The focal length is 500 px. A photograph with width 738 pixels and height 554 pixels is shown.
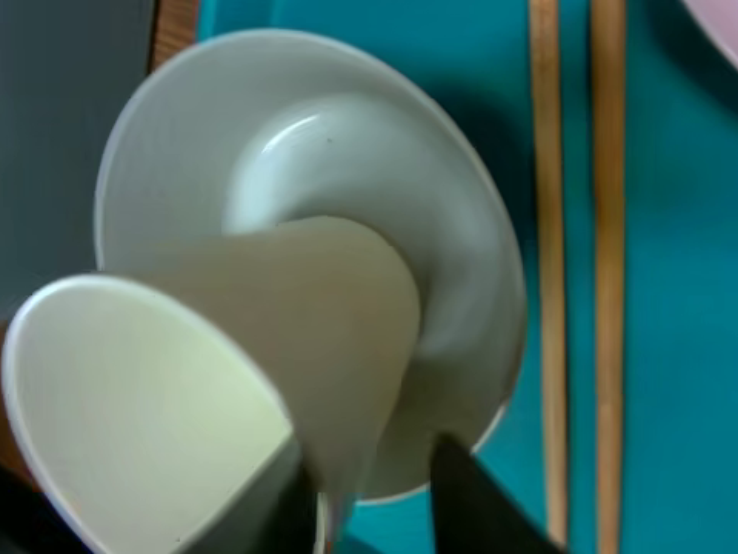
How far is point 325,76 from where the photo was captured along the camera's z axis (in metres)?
0.127

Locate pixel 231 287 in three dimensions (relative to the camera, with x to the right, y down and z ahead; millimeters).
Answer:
(-24, 2, 86)

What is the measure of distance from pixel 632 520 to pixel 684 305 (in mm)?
75

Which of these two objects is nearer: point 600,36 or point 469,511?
point 469,511

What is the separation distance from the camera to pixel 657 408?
0.145m

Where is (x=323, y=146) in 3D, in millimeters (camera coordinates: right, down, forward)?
(-14, -40, 152)

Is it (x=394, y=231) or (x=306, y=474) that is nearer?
(x=306, y=474)

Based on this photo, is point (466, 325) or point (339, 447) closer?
point (339, 447)

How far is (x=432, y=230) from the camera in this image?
0.473 feet

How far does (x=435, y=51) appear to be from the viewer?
138 millimetres

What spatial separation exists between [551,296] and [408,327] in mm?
43

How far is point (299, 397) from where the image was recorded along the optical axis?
80 mm

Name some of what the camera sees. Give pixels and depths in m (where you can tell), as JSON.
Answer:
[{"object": "small white cup", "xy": [162, 402]}, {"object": "grey bowl", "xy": [422, 200], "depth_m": 0.143}]

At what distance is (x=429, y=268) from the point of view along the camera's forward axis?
0.486 feet

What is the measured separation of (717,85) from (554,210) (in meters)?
0.046

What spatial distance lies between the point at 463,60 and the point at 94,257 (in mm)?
157

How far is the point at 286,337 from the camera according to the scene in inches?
3.34

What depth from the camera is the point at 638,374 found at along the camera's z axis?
14.4 centimetres
